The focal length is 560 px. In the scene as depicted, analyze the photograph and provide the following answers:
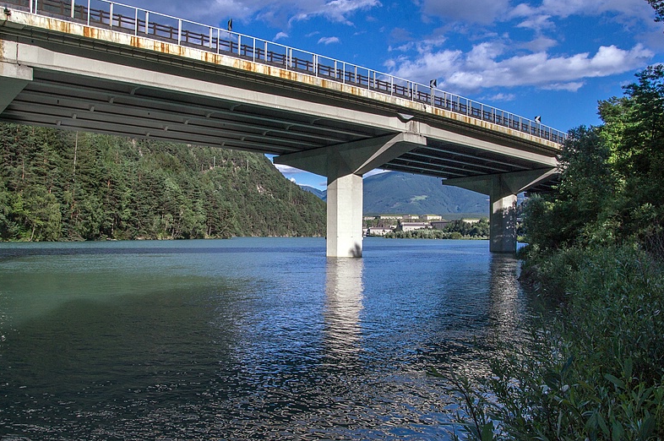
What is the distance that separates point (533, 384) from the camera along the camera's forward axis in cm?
475

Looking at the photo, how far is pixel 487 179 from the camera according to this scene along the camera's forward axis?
77.0 meters

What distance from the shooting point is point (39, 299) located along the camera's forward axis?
19.2 meters

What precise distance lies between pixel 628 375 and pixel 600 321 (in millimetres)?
4031

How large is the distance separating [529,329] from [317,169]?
4713cm

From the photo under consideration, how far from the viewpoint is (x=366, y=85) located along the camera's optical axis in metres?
42.6

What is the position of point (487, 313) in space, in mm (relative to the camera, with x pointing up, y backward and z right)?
(-2885, -17386, 4792)

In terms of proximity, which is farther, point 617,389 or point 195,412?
point 195,412

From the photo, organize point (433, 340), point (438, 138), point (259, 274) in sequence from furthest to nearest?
point (438, 138) > point (259, 274) > point (433, 340)

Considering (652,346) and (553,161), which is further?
(553,161)

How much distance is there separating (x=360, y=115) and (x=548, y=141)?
1163 inches

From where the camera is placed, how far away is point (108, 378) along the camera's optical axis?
927cm

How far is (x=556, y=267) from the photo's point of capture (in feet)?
71.1

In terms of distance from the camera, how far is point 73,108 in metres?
39.8

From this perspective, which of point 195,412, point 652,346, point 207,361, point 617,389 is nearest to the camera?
point 617,389

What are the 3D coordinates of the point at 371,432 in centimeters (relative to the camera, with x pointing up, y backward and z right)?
(-266, -701, 49)

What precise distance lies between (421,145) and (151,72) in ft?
80.3

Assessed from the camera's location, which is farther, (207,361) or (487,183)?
(487,183)

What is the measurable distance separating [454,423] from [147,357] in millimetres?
6261

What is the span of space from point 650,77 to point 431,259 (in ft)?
98.0

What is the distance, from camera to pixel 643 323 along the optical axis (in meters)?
6.19

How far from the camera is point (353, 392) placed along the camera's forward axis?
8730 mm

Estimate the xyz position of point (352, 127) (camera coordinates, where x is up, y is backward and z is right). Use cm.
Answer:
(759, -4506, 167)
